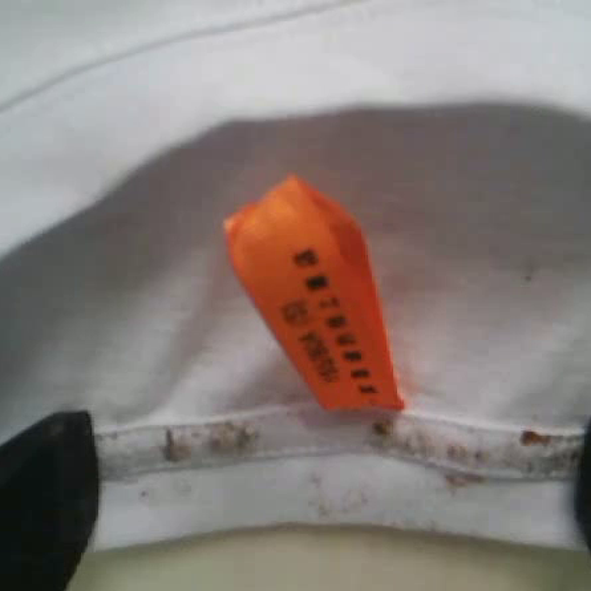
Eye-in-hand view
Move the end effector until it points at the collar at (340, 445) — how far in each direction, sideways and vertical, in centimetres? Just the number. Positive means right and up.
-0.1, +0.4
So how far away from us is the collar at (340, 445) in this picture, in centimetres? Just the number.
11.9
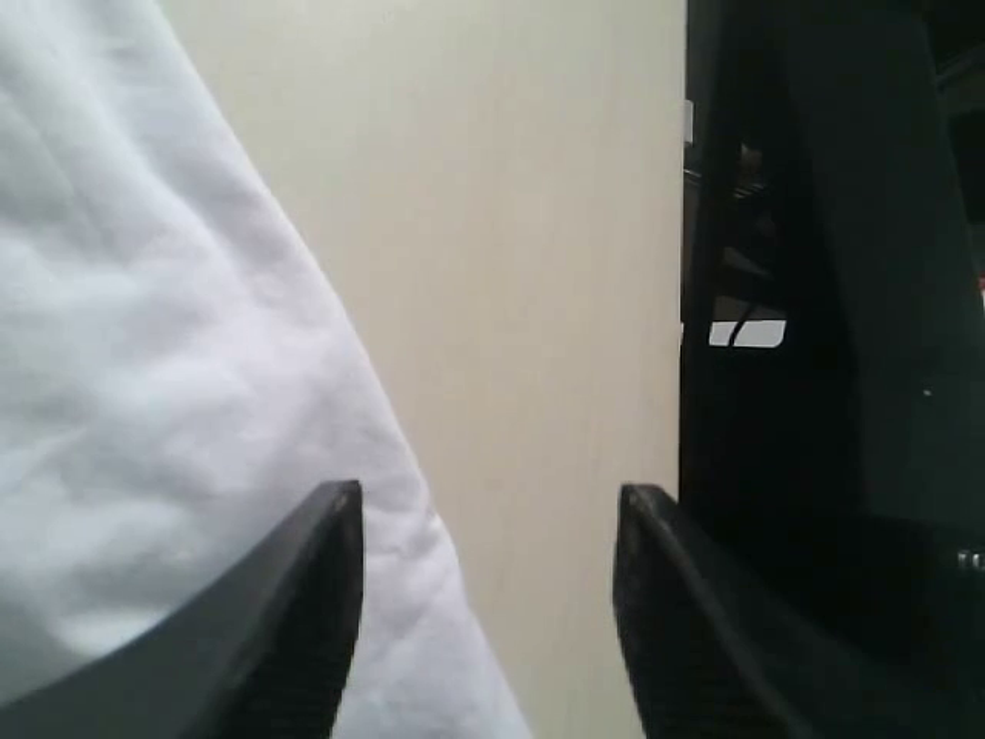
So how far away from us is the black structure at (833, 385) in this picture, in centimetres? Just the number.
39.9
